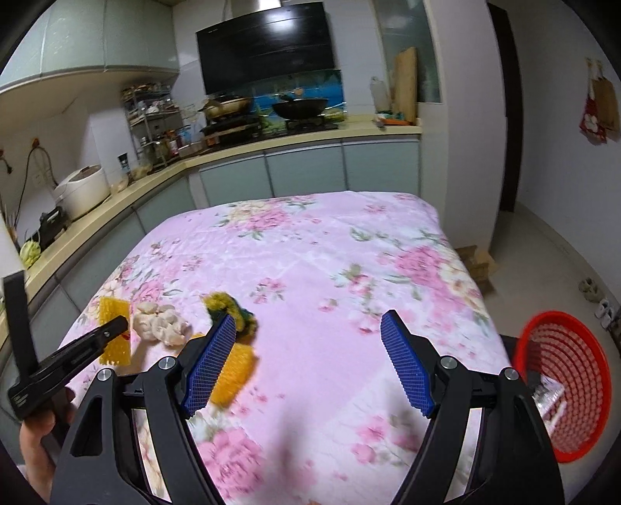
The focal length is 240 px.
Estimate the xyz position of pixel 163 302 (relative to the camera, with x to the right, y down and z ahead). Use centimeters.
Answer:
(-21.6, 7.0, 30.3)

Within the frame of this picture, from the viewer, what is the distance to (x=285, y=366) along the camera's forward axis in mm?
204

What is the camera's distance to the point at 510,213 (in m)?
1.619

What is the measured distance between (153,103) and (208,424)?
1.650 m

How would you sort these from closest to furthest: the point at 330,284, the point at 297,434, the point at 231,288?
the point at 297,434 → the point at 330,284 → the point at 231,288

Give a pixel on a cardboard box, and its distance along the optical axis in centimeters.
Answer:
[479, 264], 85.8 centimeters

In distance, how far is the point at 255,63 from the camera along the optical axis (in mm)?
1092

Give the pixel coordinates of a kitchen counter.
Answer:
(117, 198)

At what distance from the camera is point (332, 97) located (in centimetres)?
130.6

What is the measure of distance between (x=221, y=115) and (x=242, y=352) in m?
1.293

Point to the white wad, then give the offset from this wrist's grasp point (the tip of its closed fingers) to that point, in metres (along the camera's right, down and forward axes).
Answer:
(161, 324), offset (-0.165, 0.042, 0.094)

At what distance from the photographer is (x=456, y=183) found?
2.596 ft

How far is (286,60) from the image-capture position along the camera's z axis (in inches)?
42.68

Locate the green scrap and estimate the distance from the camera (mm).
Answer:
[229, 305], 212 mm

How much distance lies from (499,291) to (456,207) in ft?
1.960

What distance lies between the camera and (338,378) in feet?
0.613

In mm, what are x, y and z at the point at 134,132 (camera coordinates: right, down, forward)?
(-1060, -749, 1025)

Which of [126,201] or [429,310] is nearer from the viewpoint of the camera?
[429,310]

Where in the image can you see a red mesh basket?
(563,381)

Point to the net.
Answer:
[113,311]

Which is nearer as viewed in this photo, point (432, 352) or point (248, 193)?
point (432, 352)

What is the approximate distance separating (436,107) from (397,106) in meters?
0.377

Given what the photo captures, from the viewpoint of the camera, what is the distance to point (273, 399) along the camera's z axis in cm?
17.7
